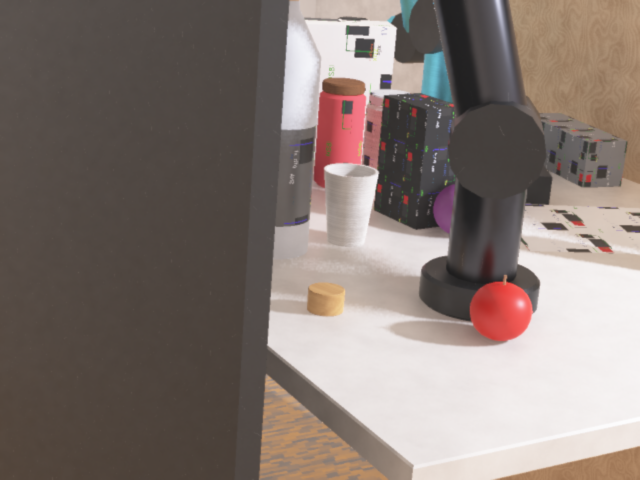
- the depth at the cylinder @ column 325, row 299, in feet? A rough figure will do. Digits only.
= 4
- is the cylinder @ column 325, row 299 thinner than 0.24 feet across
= yes
